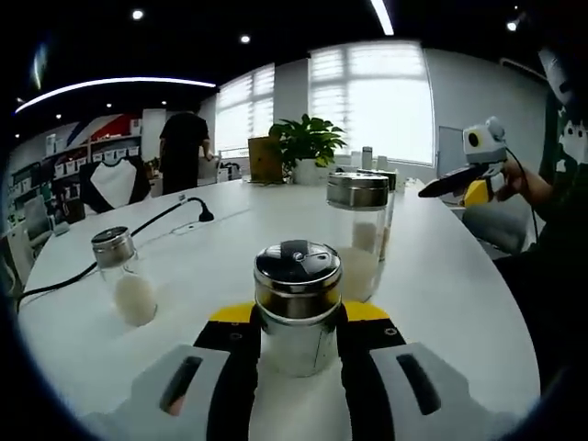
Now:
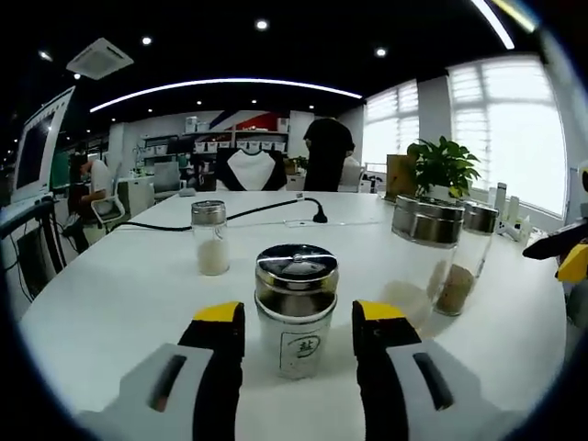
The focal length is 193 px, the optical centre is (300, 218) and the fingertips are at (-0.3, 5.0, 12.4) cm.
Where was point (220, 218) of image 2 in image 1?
[129, 249]
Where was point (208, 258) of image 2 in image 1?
[132, 302]
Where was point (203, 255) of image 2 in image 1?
[124, 301]
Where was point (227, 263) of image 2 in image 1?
[153, 301]
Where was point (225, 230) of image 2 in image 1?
[137, 262]
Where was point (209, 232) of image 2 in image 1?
[118, 271]
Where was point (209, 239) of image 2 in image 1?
[120, 278]
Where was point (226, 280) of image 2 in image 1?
[168, 321]
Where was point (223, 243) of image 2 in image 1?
[140, 277]
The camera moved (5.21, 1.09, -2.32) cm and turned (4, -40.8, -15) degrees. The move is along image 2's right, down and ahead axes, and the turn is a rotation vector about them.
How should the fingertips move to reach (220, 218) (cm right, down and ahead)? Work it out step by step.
Match in image 1: (129, 249)
Lens distortion: too large to triangulate
Depth by eye ≈ 21.0 cm
Right of the camera ≈ -9.3 cm
Down from the camera ≈ 0.0 cm
From the fingertips = (right, down, depth) − fingertips = (-9.3, 0.0, 21.0) − (-0.3, 5.0, 12.4) = (-9.0, -5.0, 8.6) cm
Between the fingers? no
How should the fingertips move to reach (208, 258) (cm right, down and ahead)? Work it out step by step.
Match in image 1: (132, 302)
Lens distortion: too large to triangulate
Depth by eye ≈ 21.2 cm
Right of the camera ≈ -11.2 cm
Down from the camera ≈ 4.9 cm
From the fingertips = (right, down, depth) − fingertips = (-11.2, 4.9, 21.2) − (-0.3, 5.0, 12.4) = (-10.9, -0.1, 8.8) cm
Between the fingers? no
